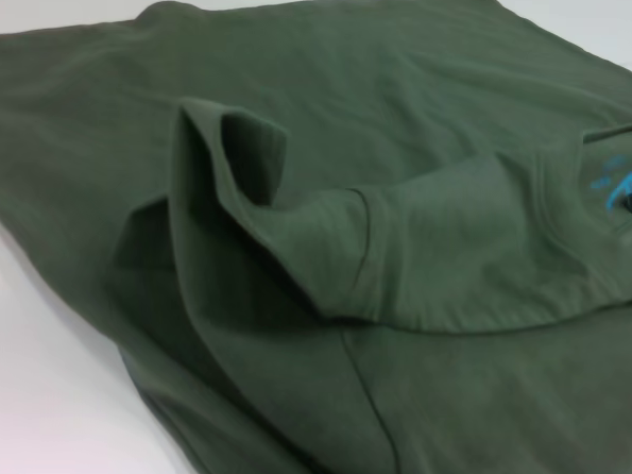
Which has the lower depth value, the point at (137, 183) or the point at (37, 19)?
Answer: The point at (137, 183)
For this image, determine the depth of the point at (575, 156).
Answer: Approx. 16.2in
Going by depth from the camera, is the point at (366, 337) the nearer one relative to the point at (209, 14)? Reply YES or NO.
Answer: YES
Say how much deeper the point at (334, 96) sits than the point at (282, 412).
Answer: Approx. 8.0in
